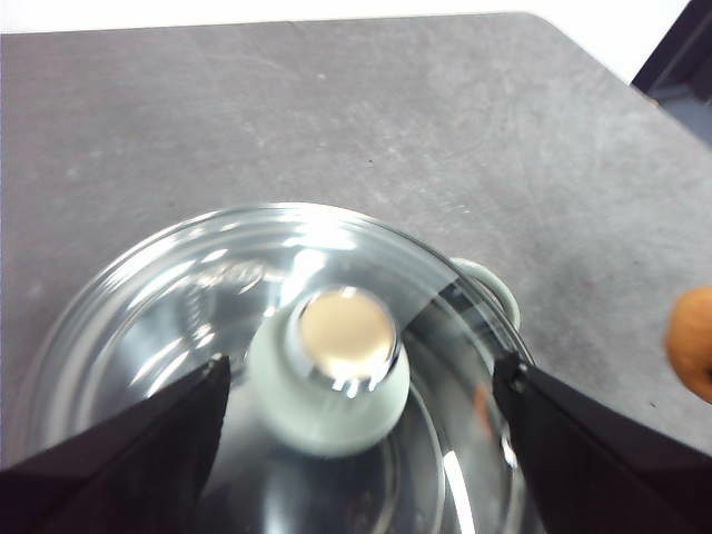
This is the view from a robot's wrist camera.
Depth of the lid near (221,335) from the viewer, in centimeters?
31.6
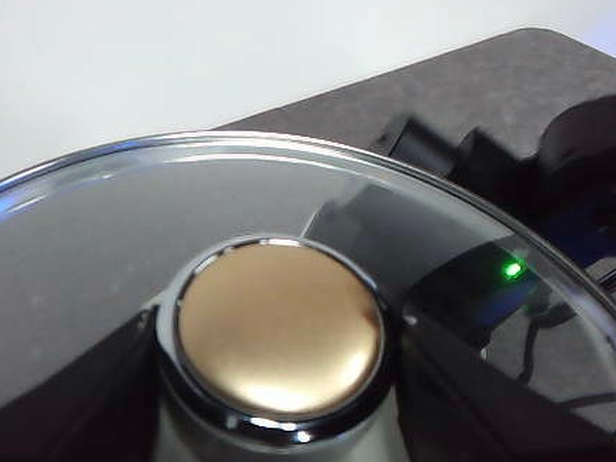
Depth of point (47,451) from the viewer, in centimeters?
7.8
